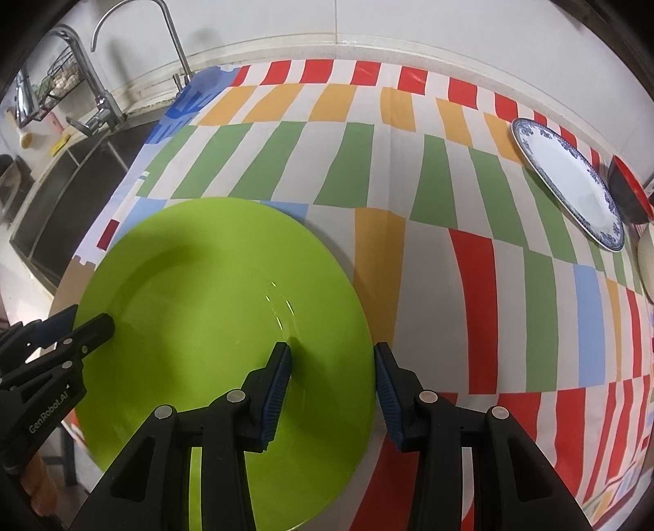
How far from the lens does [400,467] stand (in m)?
0.10

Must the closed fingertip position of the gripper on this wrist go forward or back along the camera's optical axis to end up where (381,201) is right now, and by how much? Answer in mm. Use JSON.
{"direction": "forward", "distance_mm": 42}

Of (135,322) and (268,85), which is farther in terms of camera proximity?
(268,85)

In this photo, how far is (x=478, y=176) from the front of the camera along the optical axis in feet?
0.61

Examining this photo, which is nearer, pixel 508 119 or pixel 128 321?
pixel 128 321

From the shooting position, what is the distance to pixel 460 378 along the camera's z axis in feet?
0.41

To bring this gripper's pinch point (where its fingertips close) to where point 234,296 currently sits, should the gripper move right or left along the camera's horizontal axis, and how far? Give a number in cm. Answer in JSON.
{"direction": "left", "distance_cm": 5.6}

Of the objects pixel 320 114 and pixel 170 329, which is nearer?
pixel 170 329

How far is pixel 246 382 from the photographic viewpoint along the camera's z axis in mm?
85

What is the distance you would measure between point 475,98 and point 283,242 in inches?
13.56

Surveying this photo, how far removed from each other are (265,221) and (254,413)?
0.10 metres

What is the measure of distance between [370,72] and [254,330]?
0.35 metres

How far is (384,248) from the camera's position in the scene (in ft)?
0.51

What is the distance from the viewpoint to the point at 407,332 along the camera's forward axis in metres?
0.14

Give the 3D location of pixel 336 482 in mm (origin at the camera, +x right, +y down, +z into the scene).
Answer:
(2, 92, 88)

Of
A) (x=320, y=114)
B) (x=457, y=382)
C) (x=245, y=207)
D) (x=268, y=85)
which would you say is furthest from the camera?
(x=268, y=85)

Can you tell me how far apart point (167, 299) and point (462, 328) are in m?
0.19

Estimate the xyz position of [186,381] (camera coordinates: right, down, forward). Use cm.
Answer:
(-8.6, 5.9, 12.3)

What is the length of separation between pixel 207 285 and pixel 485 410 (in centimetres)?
18.4

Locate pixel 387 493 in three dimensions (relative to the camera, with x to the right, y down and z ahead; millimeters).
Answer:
(31, 116, 99)

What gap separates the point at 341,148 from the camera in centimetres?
19.6

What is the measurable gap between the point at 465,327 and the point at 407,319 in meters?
0.04

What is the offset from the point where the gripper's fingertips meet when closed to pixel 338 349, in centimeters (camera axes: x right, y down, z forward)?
(0.2, -0.5, -1.7)

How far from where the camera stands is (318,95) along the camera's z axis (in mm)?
242

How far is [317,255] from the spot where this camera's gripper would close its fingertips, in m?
0.05

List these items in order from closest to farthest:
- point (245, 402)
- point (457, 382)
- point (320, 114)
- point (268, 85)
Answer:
point (245, 402) < point (457, 382) < point (320, 114) < point (268, 85)

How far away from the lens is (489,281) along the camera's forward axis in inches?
5.77
